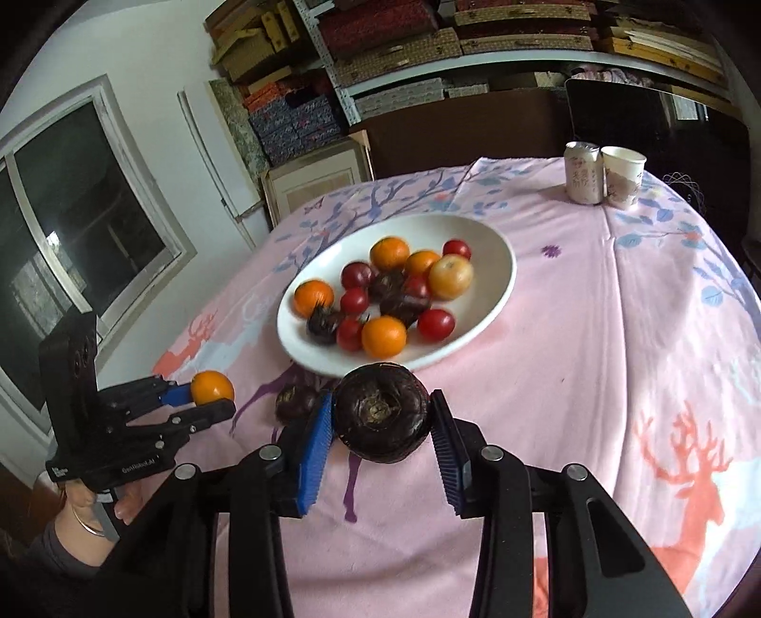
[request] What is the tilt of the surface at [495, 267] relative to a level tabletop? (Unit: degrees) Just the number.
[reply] 39
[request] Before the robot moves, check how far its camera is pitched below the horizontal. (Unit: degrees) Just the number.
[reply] 38
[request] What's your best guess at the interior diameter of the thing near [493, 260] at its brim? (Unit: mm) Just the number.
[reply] 246
